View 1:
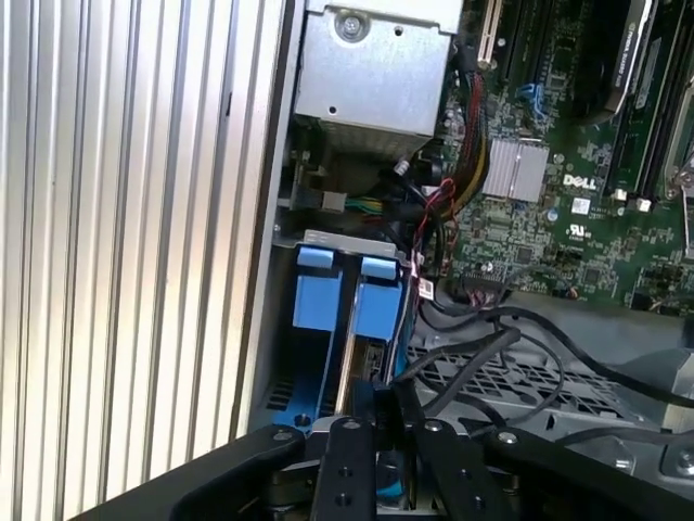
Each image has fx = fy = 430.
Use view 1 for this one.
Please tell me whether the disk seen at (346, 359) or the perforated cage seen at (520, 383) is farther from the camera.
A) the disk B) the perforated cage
B
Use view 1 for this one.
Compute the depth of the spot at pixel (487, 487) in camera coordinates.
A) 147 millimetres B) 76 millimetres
B
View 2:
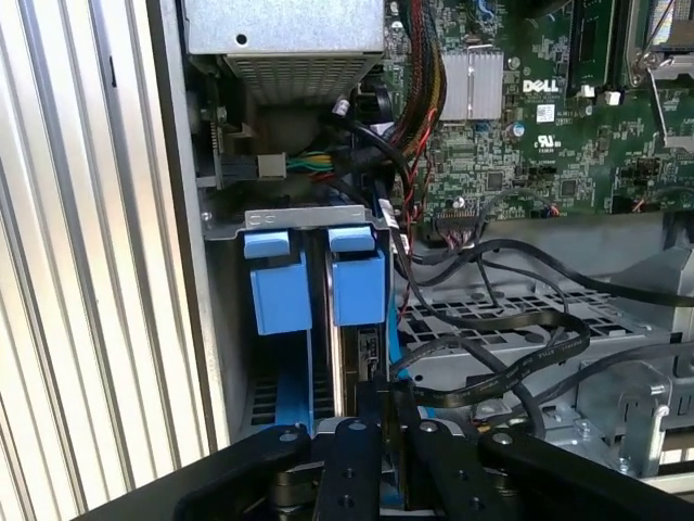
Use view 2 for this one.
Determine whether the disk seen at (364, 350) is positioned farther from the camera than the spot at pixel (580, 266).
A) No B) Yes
A
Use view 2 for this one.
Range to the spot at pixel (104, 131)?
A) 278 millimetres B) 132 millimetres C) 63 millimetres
A
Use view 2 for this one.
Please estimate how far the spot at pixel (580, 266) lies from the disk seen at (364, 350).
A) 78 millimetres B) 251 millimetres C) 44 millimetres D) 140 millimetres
B
